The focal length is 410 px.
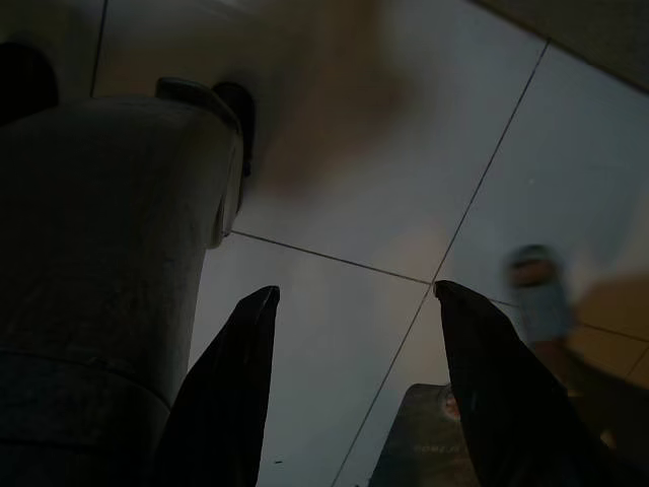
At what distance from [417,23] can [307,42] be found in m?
0.141

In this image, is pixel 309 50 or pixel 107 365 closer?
pixel 107 365

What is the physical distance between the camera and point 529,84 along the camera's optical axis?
22.43 inches

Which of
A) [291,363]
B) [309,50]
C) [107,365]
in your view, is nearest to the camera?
[107,365]

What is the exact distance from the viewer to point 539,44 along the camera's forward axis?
54.8 centimetres

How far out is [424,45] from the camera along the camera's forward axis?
0.528 meters

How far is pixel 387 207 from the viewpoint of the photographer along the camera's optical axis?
605 millimetres

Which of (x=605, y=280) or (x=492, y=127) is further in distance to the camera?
(x=605, y=280)

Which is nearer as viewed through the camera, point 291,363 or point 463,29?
point 463,29

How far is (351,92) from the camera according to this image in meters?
0.539

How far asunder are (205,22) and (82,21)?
0.446 ft

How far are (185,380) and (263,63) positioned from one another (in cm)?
50.2

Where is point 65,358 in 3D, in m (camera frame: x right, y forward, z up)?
(-0.049, 0.077, -0.023)

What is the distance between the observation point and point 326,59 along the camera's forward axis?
518 millimetres

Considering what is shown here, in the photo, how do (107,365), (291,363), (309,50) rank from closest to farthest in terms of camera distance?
(107,365), (309,50), (291,363)

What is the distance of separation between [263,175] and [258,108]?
0.087m

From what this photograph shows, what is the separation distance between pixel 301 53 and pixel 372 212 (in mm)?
236

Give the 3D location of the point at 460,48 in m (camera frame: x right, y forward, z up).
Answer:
(0.181, 0.537, 0.250)

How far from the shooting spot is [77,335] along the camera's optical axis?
8.0 cm

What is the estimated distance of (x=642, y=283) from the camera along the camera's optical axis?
793mm

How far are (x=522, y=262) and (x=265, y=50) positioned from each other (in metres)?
0.524

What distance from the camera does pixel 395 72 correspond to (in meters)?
0.537

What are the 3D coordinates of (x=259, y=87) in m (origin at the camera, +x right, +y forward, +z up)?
(-0.082, 0.519, 0.190)
